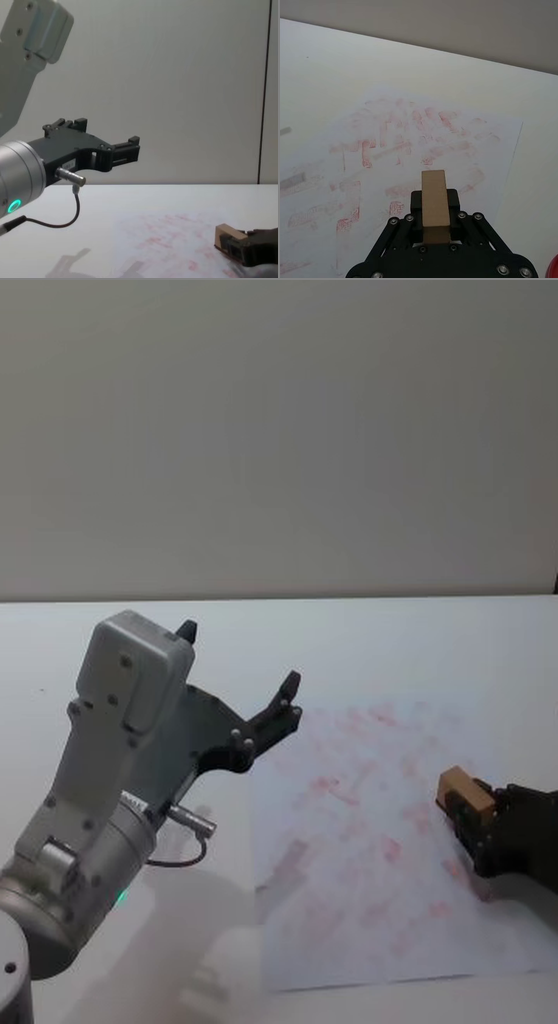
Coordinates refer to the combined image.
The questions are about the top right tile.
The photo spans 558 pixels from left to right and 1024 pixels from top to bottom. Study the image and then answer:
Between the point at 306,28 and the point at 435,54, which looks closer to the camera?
the point at 435,54

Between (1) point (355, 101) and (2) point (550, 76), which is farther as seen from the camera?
(2) point (550, 76)

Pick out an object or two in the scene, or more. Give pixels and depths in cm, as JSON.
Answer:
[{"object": "stamp", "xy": [435, 197], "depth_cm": 15.9}]

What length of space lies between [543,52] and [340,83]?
1.050 ft

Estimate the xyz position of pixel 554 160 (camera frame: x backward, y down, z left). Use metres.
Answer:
(-0.229, 0.022, -0.141)

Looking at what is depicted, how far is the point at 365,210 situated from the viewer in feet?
0.636

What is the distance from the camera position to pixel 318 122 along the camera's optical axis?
0.929 feet

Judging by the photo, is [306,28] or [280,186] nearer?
[280,186]

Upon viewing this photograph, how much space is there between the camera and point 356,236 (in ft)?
0.582

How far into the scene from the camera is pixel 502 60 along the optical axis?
1.286 ft

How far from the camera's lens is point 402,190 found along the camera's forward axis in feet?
0.682

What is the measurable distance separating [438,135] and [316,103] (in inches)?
6.87

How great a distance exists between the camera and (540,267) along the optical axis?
0.520ft

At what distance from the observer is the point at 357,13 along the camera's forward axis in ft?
1.600

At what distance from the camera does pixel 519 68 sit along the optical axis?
0.366 m

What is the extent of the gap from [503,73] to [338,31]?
386mm

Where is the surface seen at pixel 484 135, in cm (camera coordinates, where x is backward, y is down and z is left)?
(-25.8, -0.4, -7.5)

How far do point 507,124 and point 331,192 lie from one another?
206 millimetres
